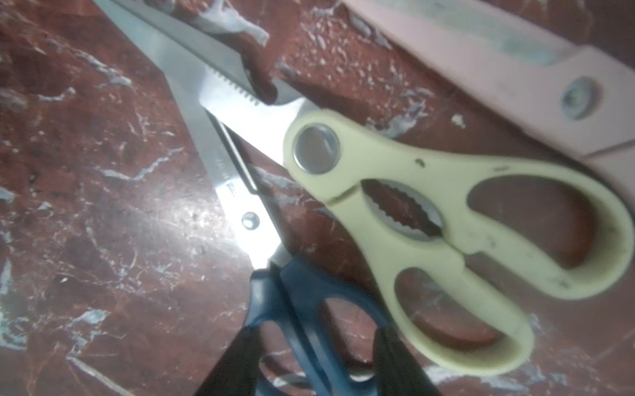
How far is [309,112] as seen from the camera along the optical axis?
0.277 ft

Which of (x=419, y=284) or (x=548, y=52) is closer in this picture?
(x=548, y=52)

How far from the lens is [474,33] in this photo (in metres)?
0.076

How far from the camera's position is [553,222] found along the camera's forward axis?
0.098m

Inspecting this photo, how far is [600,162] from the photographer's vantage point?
0.272 ft

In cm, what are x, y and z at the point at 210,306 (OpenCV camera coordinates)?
(-4.9, 4.6, 12.0)

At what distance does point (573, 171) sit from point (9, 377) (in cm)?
27.8

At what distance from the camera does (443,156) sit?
84 mm

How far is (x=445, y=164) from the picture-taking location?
0.084 metres

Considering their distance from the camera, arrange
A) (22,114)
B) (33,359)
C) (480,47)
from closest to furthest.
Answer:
(480,47), (22,114), (33,359)

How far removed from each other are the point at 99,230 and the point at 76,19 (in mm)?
76

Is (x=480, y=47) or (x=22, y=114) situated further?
(x=22, y=114)

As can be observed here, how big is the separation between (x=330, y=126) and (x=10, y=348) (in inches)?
7.84

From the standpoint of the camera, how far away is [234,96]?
0.085 m

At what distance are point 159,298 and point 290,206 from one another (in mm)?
77

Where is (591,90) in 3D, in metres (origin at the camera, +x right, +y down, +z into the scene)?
(0.081, -0.030, 0.077)

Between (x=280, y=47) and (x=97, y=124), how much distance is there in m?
0.077

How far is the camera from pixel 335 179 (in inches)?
3.45

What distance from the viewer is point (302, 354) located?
109mm

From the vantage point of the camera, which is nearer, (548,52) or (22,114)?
(548,52)

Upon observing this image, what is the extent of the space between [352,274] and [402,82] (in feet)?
0.235

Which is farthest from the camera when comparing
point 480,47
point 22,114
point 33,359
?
point 33,359

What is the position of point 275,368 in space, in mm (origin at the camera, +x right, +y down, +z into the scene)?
(-21, 77, 128)
